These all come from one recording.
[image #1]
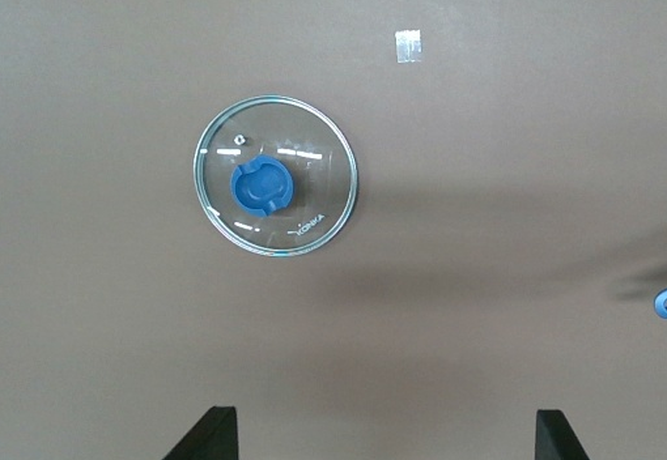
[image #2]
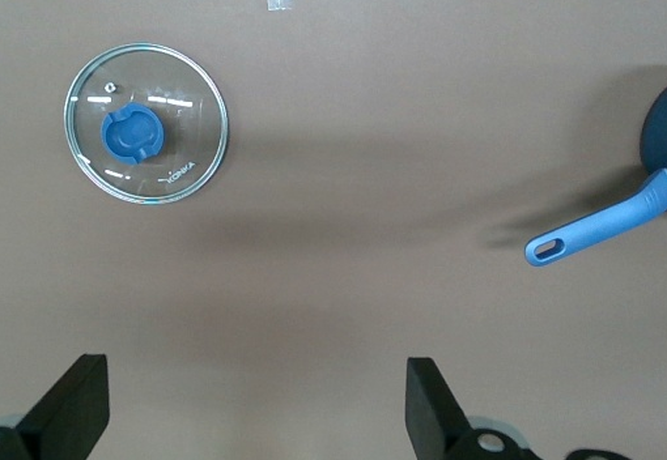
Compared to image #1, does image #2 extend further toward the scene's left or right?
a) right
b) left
a

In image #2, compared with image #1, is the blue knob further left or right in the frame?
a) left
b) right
a

